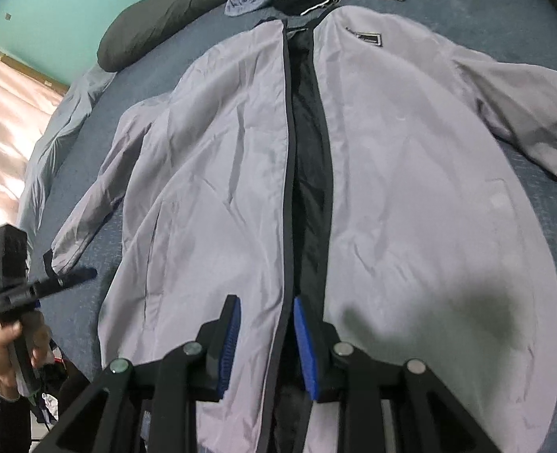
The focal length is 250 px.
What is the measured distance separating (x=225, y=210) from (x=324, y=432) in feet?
0.72

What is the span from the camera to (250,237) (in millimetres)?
222

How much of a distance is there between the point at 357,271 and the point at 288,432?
138 mm

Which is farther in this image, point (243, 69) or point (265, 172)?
point (243, 69)

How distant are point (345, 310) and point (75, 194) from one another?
2.432 ft

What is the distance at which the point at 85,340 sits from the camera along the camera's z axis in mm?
302

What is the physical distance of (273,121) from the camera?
0.26 meters

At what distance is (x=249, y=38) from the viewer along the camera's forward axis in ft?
1.13

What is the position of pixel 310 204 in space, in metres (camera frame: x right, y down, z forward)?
(0.028, -0.019, 0.210)

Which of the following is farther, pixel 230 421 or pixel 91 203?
pixel 91 203

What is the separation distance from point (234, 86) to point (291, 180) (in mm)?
195

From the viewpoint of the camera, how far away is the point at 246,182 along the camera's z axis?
247 mm

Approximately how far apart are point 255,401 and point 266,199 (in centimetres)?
17.8

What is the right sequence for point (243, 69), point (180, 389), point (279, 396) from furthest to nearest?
point (243, 69) > point (279, 396) > point (180, 389)

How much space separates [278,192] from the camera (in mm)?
225

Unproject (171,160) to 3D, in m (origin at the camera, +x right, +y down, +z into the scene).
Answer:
(-0.142, -0.091, 0.299)

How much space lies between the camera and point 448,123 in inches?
5.59

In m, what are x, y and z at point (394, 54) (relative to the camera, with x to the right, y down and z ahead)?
(0.113, -0.168, 0.173)

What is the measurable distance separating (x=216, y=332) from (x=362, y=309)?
0.11m

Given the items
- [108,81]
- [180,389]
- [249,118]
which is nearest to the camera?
[180,389]

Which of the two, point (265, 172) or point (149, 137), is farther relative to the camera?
point (149, 137)

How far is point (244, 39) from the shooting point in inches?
13.72

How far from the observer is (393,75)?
6.95 inches
